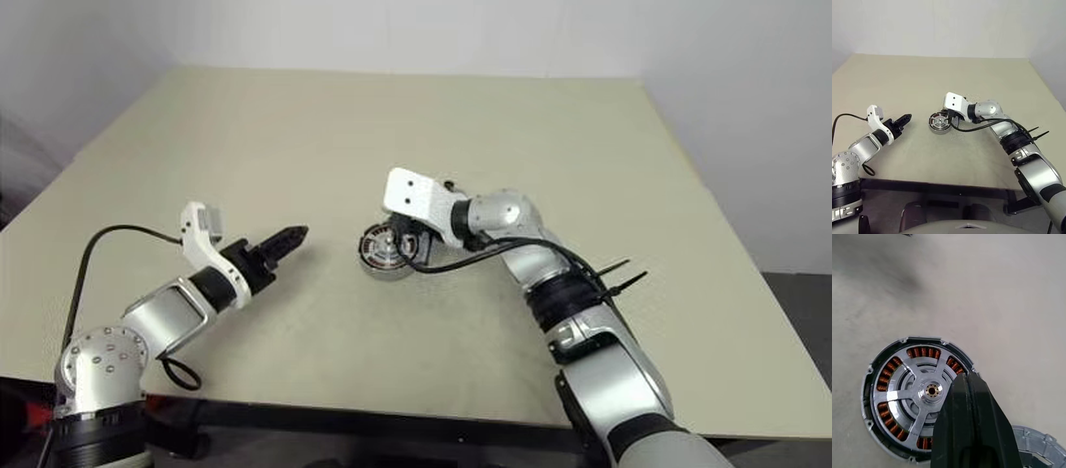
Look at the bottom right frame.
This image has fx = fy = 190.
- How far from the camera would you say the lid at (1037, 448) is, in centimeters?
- ~12.2 centimeters
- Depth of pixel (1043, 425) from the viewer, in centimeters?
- ~17.8 centimeters
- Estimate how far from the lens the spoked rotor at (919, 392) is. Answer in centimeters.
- ~12.7 centimeters
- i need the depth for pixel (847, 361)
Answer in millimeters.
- ~138 millimeters
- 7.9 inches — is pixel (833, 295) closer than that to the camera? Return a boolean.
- true
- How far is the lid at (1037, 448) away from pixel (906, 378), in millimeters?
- ~97 millimeters
